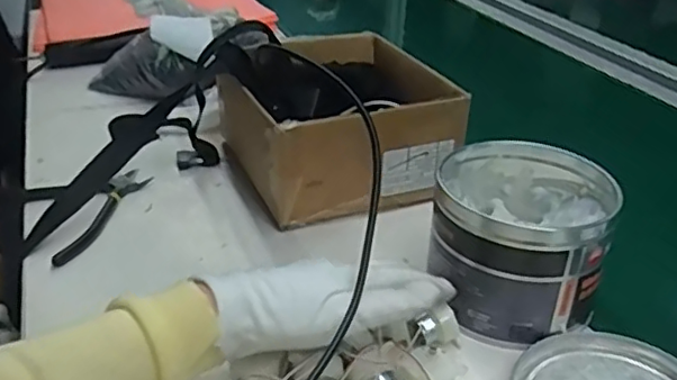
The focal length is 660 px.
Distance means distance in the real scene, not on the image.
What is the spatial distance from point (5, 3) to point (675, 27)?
1.547 m

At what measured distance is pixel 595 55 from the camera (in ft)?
3.269

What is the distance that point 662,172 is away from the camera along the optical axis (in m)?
1.586

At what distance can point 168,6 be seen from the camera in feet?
2.735

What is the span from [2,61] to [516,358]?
128.2 centimetres

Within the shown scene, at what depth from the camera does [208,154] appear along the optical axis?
2.287ft

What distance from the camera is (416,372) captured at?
41.4cm

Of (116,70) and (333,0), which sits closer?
(116,70)

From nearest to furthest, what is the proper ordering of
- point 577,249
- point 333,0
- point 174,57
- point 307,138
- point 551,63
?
1. point 577,249
2. point 307,138
3. point 174,57
4. point 333,0
5. point 551,63

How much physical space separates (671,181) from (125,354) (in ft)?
5.028

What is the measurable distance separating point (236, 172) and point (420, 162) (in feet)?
0.647

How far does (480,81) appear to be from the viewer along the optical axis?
1694mm

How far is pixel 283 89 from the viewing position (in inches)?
25.11

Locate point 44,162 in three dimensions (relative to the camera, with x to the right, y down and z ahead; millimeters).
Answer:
(-309, -29, 698)

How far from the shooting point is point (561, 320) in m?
0.462

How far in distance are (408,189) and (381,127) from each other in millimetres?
84

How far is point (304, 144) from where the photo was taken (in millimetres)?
550

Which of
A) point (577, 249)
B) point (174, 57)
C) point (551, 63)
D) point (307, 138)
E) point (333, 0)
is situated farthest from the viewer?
point (551, 63)

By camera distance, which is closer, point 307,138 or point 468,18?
point 307,138

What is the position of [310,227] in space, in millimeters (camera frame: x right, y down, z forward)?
(-25, 34, 596)

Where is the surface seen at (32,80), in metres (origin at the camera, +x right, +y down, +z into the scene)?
(-0.415, -0.148, 0.899)

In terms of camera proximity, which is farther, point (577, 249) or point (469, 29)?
point (469, 29)

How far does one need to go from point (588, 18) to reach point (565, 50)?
1.389 ft
